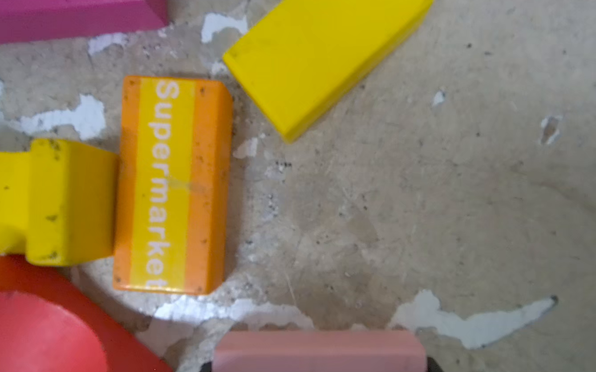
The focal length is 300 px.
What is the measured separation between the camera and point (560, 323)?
92 millimetres

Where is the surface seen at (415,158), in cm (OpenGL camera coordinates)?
(3.9, 0.8, -9.9)

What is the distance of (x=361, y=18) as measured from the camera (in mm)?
88

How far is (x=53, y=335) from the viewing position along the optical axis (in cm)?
8.6

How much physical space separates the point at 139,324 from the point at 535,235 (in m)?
0.134

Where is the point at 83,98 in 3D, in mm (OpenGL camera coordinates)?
(-71, 27, -106)

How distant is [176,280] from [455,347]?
90mm

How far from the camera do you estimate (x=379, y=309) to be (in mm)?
95

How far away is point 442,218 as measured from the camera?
97 millimetres

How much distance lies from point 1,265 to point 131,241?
40mm

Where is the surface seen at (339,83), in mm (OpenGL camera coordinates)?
(12, 27, -87)

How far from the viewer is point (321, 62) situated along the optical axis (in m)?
0.088

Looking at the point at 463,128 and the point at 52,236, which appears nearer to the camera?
the point at 52,236

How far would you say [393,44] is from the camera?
9.4cm

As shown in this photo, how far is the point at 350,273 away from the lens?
9.7 centimetres

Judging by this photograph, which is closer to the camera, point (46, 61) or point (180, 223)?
point (180, 223)

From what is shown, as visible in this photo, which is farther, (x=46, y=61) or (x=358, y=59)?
(x=46, y=61)

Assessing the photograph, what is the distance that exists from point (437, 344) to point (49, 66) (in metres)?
0.155

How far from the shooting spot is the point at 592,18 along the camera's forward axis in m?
0.099

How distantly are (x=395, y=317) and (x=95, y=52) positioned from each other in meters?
0.129

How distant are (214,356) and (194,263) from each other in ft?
0.082
